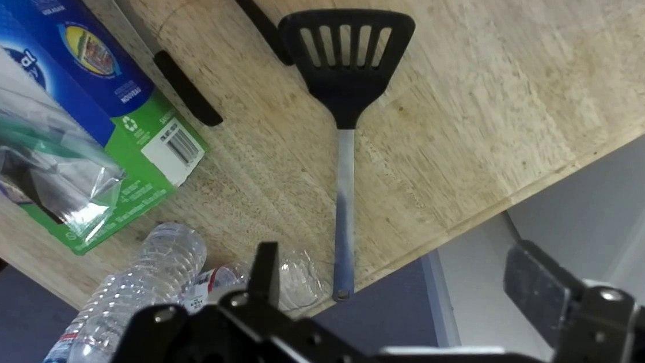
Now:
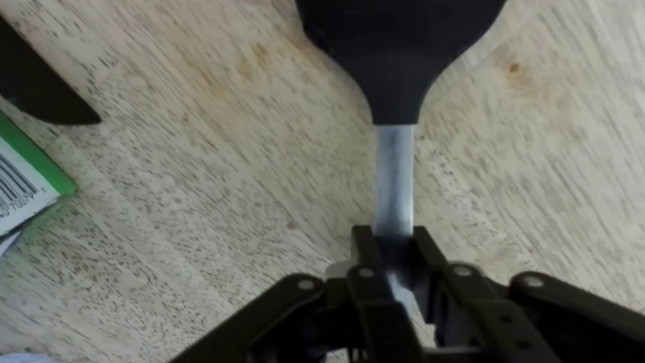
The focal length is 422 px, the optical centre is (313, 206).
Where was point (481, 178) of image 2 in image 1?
[388, 154]
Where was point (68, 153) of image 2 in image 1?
[206, 133]
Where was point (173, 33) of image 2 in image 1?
[256, 86]
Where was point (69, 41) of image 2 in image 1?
[212, 87]
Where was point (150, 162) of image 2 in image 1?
[242, 138]
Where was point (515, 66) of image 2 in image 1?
[401, 108]
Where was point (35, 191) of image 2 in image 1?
[198, 150]
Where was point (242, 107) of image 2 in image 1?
[284, 118]
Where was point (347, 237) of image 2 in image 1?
[328, 176]
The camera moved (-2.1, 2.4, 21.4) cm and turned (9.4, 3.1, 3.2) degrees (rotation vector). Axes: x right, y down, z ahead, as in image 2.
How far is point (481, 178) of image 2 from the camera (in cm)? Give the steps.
Same point in image 1: (388, 154)
Lens distortion: small
Corrected for the turn = (388, 154) rotated by (-9.4, -3.1, -3.2) degrees = (363, 220)
Parallax in x = 363 - 481 = -118 px
Pixels from centre = 363 - 313 = 50 px
Depth = (focal length * move right - pixels from centre * move ahead) / parallax = (422 * (-2.1) - 50 * 21.4) / (-118) = (-886.2 - 1070) / (-118) = -1956.2 / (-118) = 16.6 cm
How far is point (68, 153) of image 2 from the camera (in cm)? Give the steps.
Same point in image 1: (206, 133)
Lens distortion: small
Corrected for the turn = (206, 133) rotated by (-9.4, -3.1, -3.2) degrees = (181, 209)
Parallax in x = 181 - 68 = 113 px
Pixels from centre = 181 - 313 = -132 px
Depth = (focal length * move right - pixels from centre * move ahead) / parallax = (422 * (-2.1) - (-132) * 21.4) / 113 = (-886.2 - (-2824.8)) / 113 = 1938.6 / 113 = 17.2 cm
